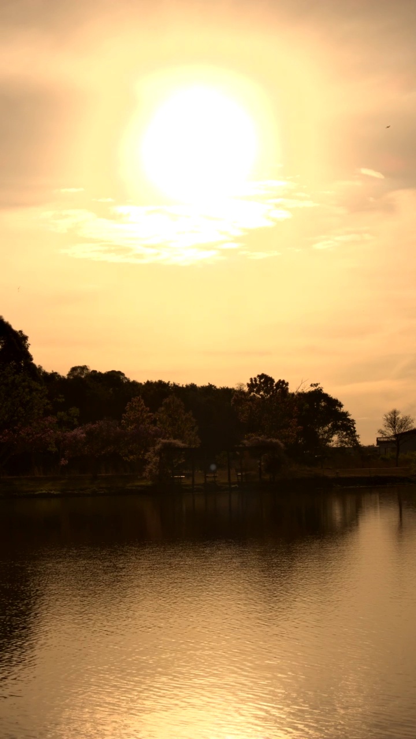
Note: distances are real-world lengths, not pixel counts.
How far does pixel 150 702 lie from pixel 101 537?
2009 centimetres

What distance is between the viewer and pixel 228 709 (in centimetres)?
1067

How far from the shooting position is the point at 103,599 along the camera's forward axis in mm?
18422

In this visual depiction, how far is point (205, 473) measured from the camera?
57.5 m

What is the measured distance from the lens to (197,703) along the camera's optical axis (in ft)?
36.0

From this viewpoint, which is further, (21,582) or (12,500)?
(12,500)

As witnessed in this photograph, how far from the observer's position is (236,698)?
36.5 ft

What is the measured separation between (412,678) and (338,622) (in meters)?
3.59

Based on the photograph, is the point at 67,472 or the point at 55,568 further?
the point at 67,472

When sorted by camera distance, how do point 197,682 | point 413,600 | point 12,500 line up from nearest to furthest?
1. point 197,682
2. point 413,600
3. point 12,500

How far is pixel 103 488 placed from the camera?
56.7m

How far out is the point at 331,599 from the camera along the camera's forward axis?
57.3 ft

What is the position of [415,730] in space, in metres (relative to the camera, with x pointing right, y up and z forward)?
(2.52, -4.38, 9.60)

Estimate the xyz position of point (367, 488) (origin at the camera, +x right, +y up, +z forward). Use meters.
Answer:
(11.74, -8.75, 58.31)

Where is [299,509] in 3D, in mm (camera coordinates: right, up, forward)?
(4867, -7446, 42031)

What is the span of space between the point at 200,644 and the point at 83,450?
172 ft

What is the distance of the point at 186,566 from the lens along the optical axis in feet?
74.8

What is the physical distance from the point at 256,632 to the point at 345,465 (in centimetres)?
6169

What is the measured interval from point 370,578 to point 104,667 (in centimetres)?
922

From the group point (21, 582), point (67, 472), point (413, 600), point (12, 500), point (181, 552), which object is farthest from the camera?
point (67, 472)

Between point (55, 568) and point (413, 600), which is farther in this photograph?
point (55, 568)

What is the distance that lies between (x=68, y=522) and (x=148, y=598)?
19.4 m

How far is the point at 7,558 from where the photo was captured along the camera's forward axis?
2541 centimetres
